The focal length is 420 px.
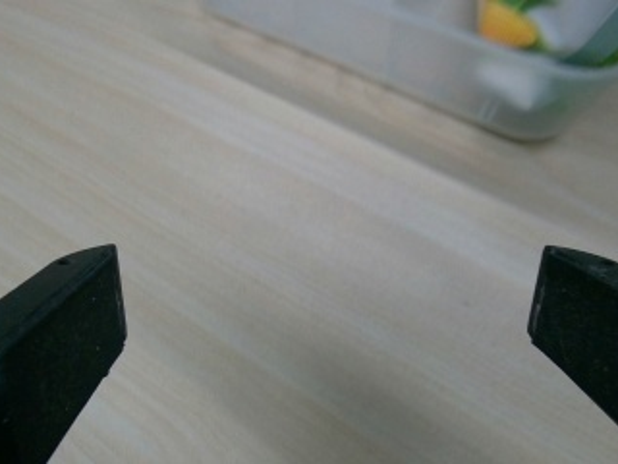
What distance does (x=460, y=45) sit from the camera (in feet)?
0.525

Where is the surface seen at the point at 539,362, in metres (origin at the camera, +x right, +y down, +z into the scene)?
(0.086, 0.049, 0.160)

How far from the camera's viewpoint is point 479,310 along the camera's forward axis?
0.554ft

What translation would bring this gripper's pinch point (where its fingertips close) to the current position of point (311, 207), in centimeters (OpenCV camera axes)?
(-0.2, -1.7, 7.9)

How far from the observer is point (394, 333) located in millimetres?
167

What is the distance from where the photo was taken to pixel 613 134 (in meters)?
0.199

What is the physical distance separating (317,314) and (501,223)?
8.8 cm

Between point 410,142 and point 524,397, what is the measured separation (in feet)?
0.385

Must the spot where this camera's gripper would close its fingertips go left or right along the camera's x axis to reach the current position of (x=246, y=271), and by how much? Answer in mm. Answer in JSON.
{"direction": "left", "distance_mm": 31}

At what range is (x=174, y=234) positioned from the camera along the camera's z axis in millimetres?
190

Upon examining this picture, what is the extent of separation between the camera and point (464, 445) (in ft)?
0.490

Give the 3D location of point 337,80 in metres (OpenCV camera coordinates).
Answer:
(0.015, -0.080, 0.222)

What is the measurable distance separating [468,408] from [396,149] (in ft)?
0.377

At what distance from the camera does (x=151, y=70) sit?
0.235 metres

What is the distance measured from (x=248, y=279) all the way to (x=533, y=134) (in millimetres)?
139

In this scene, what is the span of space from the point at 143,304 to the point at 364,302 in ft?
0.307

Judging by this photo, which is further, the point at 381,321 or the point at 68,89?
the point at 68,89

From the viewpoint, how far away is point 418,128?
0.678 feet

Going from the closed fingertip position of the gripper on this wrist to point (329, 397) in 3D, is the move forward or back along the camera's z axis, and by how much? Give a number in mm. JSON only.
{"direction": "forward", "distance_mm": 46}

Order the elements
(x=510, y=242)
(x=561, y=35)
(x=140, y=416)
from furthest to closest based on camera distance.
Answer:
(x=561, y=35) → (x=510, y=242) → (x=140, y=416)

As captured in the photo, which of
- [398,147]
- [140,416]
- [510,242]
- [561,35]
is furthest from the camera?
[561,35]

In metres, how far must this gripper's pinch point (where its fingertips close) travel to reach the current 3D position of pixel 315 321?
0.065

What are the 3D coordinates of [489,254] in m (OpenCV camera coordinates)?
(0.075, 0.009, 0.178)

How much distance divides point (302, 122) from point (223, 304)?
0.324ft

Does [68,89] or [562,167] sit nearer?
[562,167]

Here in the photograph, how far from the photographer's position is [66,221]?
197 millimetres
